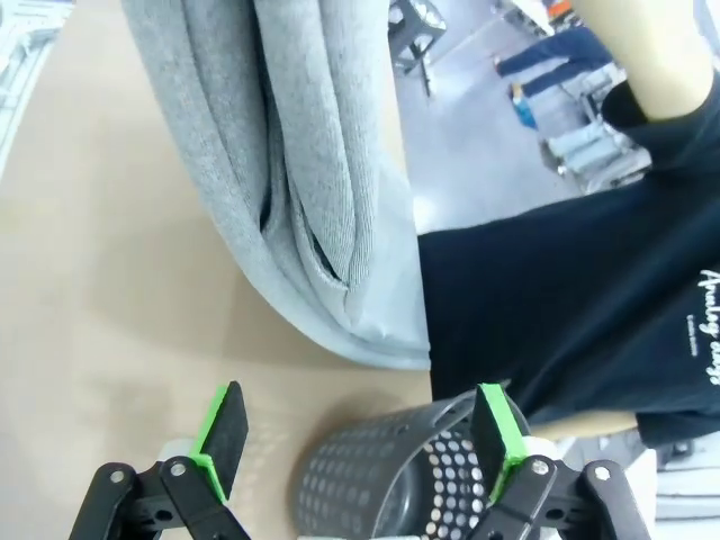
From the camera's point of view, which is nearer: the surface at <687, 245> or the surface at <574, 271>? the surface at <687, 245>
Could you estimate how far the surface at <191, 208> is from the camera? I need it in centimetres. 44.1 centimetres
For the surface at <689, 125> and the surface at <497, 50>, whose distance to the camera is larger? the surface at <497, 50>
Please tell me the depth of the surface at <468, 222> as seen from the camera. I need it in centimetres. 216.4 centimetres
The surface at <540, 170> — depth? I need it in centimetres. 289.6 centimetres
